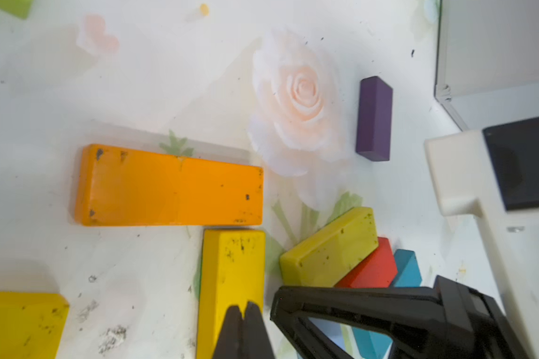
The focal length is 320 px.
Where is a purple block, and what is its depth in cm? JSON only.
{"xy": [376, 95], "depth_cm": 25.6}
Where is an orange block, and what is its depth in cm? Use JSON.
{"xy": [135, 187], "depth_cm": 12.5}
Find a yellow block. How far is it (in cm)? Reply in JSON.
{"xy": [0, 345], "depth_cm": 9.6}
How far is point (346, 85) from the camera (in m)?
0.26
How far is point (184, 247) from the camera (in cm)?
15.1
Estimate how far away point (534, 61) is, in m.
0.31
